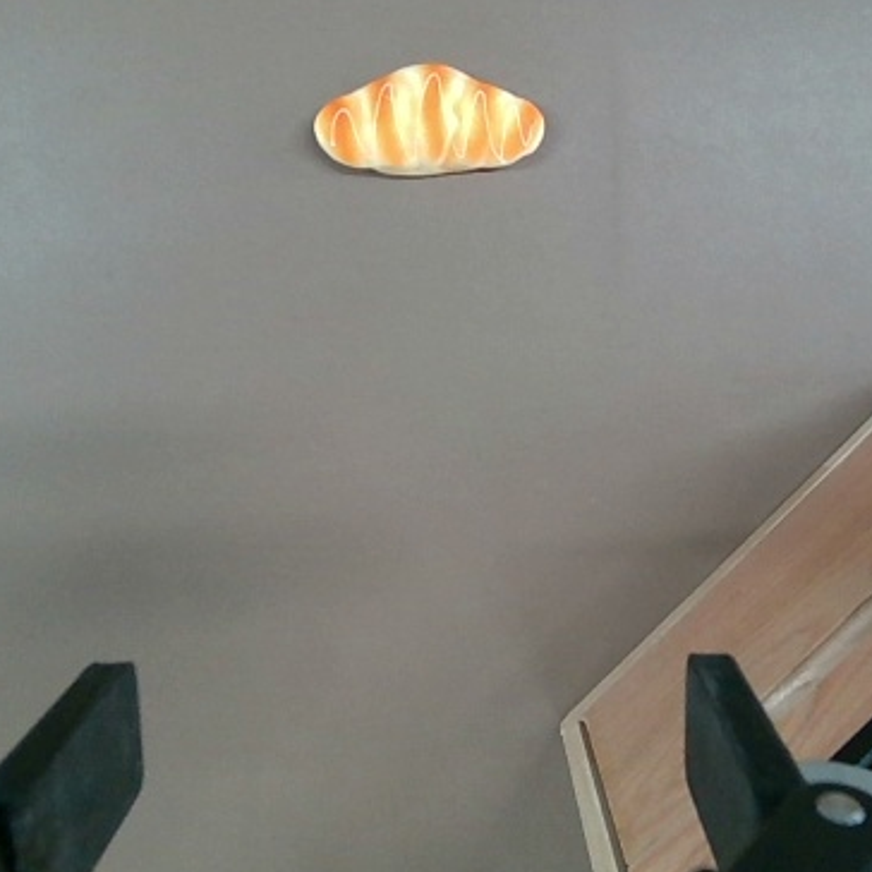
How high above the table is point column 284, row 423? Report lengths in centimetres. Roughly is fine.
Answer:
0 cm
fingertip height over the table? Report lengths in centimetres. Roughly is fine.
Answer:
41 cm
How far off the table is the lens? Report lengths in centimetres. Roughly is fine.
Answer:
57 cm
